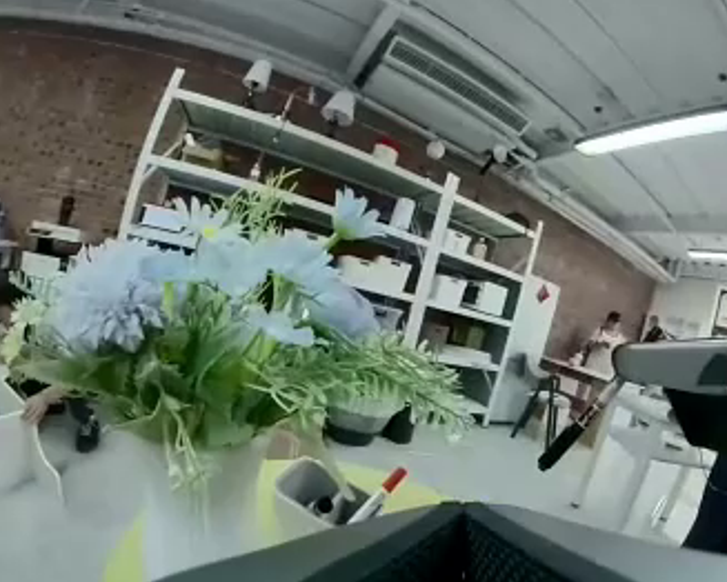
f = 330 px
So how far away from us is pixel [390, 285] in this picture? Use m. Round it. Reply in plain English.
Somewhere near 2.4 m.
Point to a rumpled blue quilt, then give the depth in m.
I'd need a view that shows the rumpled blue quilt, and this one doesn't.
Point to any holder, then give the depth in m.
[325, 485], 0.4 m
